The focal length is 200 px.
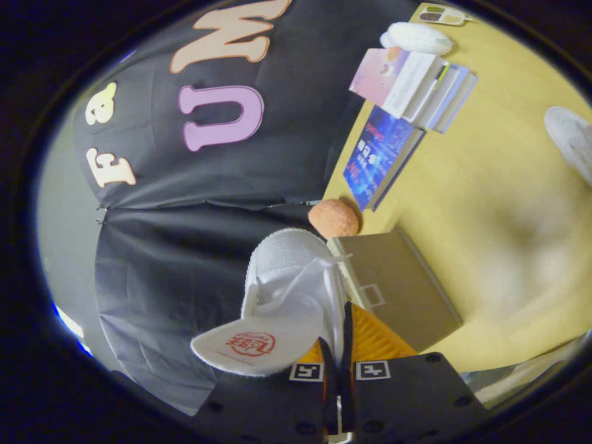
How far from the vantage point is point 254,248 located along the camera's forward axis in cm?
86.8

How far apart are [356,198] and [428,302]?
0.347 metres

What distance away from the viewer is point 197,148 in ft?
2.215

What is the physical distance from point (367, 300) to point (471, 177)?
0.264 metres

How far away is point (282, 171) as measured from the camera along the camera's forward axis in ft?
2.771

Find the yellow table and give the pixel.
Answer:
(512,203)

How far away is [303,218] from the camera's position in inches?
38.56

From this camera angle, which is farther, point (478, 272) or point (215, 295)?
point (215, 295)

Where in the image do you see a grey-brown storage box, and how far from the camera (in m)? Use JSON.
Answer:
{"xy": [400, 286], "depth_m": 0.258}

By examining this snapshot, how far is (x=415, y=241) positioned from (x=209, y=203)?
0.852 m

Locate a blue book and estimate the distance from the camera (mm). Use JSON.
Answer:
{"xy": [379, 157], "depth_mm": 399}

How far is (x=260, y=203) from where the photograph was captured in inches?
38.00

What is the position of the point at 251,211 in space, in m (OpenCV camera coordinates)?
(-0.210, -0.058, 0.927)

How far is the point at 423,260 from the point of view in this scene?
0.311 meters

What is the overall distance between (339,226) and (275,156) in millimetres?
450

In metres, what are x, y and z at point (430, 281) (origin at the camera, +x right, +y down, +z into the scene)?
(0.221, 0.116, 0.272)

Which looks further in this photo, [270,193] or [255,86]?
[270,193]

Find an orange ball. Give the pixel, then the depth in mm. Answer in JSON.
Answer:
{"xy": [333, 217], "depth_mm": 552}

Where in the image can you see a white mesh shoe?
(287, 290)

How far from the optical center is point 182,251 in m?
0.764

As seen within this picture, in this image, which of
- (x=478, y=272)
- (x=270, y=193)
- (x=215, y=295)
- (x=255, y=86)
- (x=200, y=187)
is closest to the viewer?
(x=478, y=272)

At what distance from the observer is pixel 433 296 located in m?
0.247
